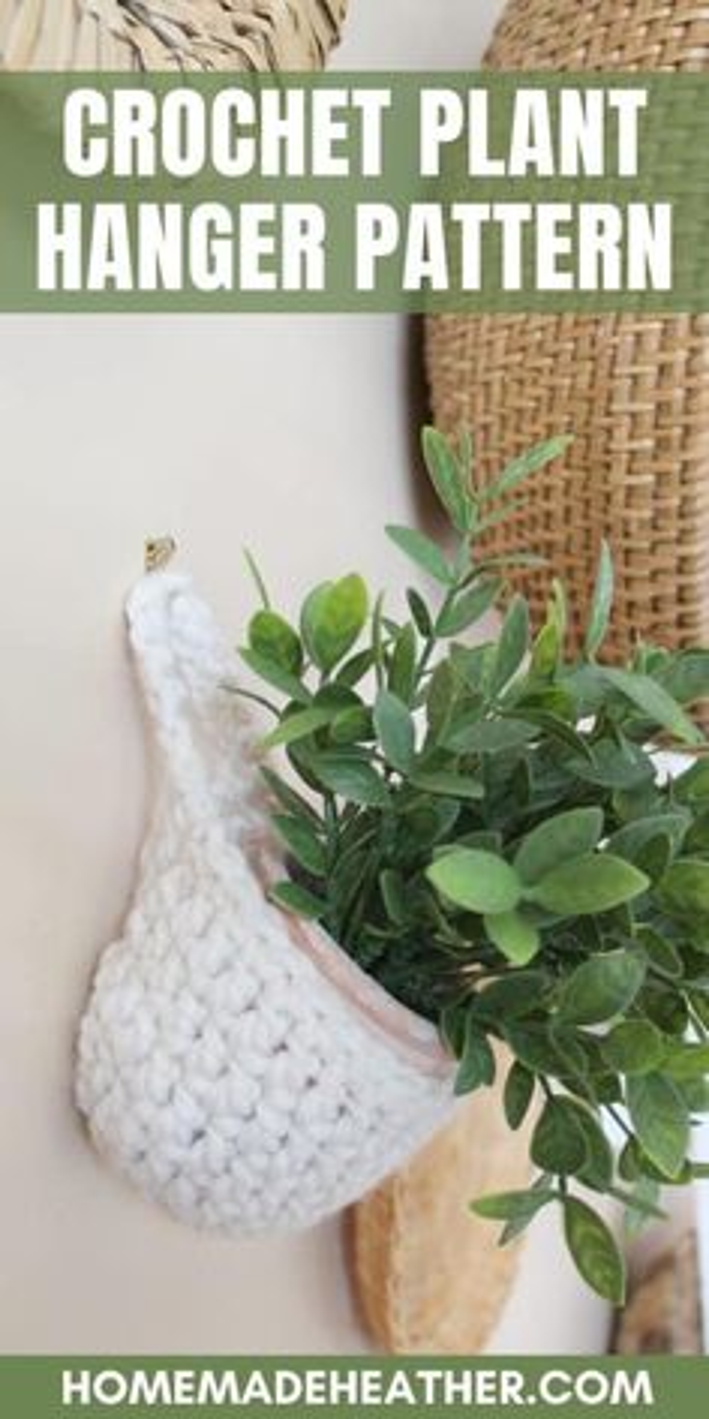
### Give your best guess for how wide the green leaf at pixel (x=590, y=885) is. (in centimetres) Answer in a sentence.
The estimated width of the green leaf at pixel (x=590, y=885) is 1.9 cm.

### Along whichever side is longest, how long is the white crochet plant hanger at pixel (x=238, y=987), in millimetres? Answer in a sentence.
End to end, the white crochet plant hanger at pixel (x=238, y=987) spans about 248 mm.

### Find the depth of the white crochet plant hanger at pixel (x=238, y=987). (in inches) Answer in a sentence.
The white crochet plant hanger at pixel (x=238, y=987) lies at roughly 36.4 in from the camera.

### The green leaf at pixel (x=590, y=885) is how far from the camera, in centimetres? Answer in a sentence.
The camera sees the green leaf at pixel (x=590, y=885) at a depth of 82.6 cm.

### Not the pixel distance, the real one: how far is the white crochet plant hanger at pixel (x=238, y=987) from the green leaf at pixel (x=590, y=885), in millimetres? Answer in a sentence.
A straight line from the white crochet plant hanger at pixel (x=238, y=987) to the green leaf at pixel (x=590, y=885) would be 161 mm long.

